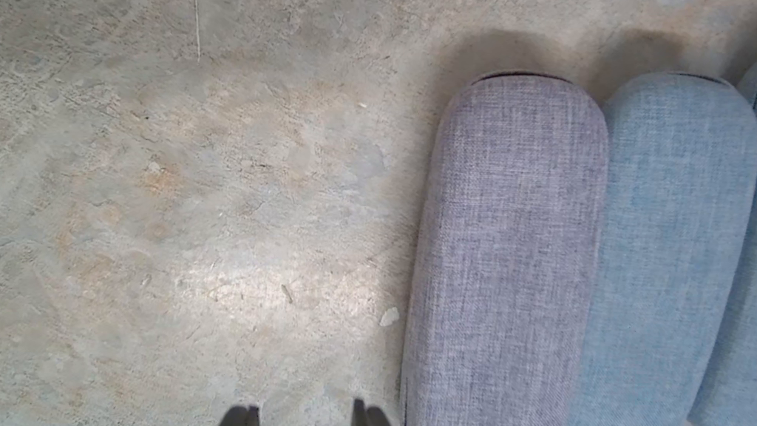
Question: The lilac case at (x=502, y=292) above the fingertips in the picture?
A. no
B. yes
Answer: B. yes

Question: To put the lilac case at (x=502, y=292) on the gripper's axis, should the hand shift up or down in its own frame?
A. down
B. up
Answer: A. down

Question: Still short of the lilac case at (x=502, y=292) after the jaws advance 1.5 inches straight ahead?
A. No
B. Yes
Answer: B. Yes

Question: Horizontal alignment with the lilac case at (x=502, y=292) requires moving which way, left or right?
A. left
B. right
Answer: B. right

